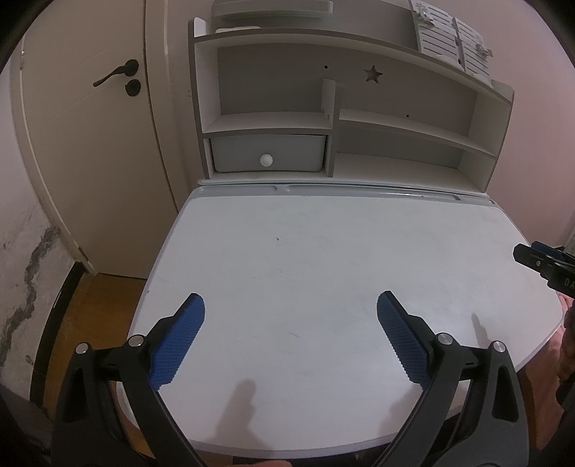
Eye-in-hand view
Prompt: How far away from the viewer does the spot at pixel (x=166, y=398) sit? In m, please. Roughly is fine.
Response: Looks like 0.14 m.

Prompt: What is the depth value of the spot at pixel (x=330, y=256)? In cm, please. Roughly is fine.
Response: Roughly 28 cm from the viewpoint.

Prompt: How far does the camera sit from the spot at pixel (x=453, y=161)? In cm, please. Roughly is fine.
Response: It's roughly 53 cm from the lens.

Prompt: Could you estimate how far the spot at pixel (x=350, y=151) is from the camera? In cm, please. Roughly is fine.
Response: It's 54 cm away.

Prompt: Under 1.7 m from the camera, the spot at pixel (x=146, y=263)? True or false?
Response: true

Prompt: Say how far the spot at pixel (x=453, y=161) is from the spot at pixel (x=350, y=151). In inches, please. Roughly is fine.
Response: Estimated: 14 in.

